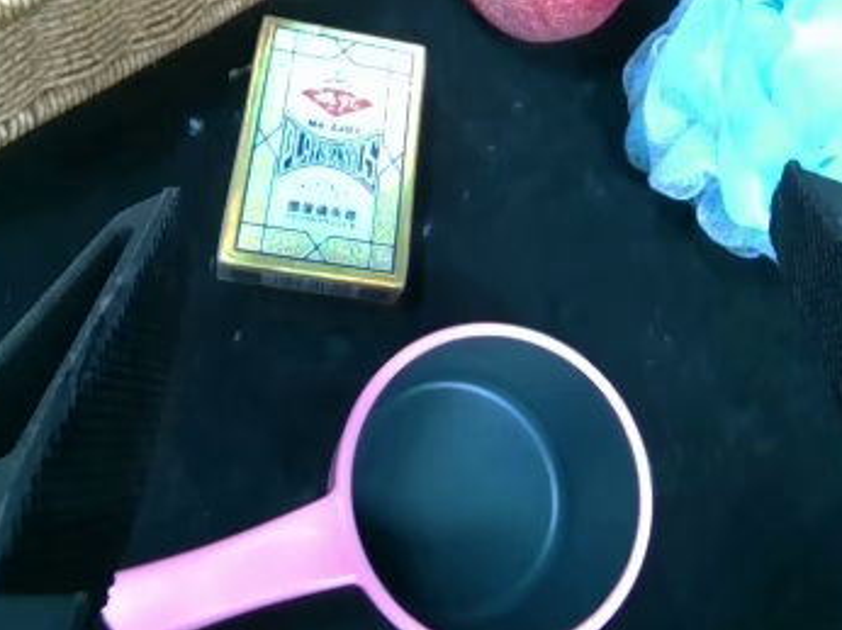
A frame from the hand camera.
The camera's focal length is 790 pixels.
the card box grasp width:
0.06 m
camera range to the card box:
0.27 m
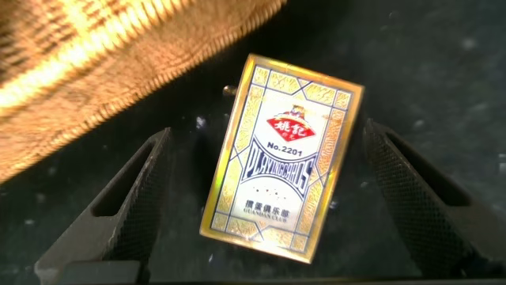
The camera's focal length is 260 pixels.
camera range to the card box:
0.13 m
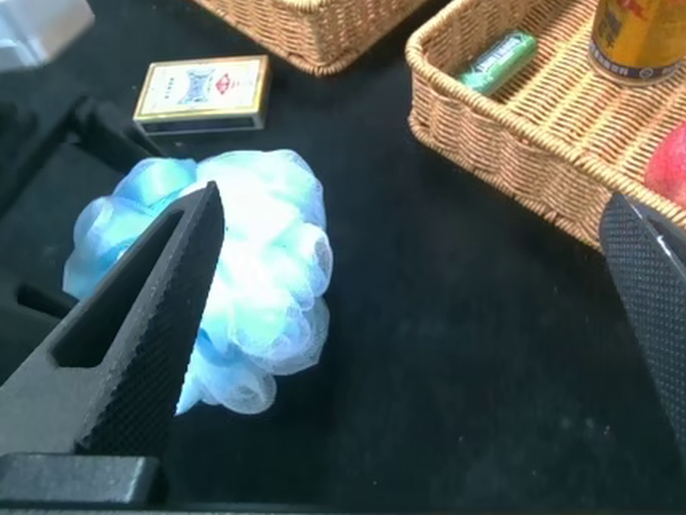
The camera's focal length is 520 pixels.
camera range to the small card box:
0.39 m
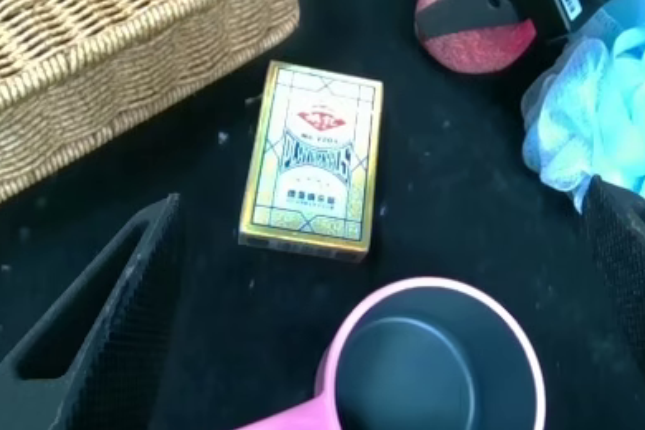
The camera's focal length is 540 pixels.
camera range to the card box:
0.26 m
